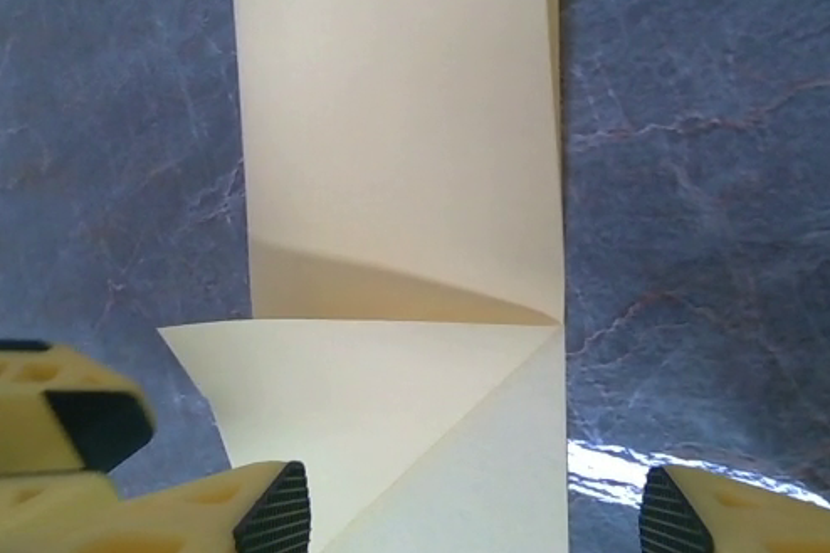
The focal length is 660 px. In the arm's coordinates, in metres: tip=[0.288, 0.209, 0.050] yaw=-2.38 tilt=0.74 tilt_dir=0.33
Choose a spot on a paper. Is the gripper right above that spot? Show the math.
Paper: pixel (397, 358)
Where the gripper would land: (597, 414)
Offset right in the picture ≈ -0.051 m
Offset up in the picture ≈ 0.000 m
Picture right, in the arm's axes = (cos(yaw), sin(yaw)) = (cos(-2.38), sin(-2.38)) = (-0.724, -0.690)
Picture up, in the arm's axes = (-sin(yaw), cos(yaw)) = (0.690, -0.724)
Move = offset right · picture right + offset up · picture up = -0.051 · (-0.724, -0.690) + 0.000 · (0.690, -0.724) = (0.037, 0.035) m
Goal = tip + move = (0.288, 0.209) + (0.037, 0.035) = (0.325, 0.244) m
Length of the move = √(0.037² + 0.035²) = 0.051 m
Lined up (within 0.02 m)? 0.051 ≥ 0.02, so no
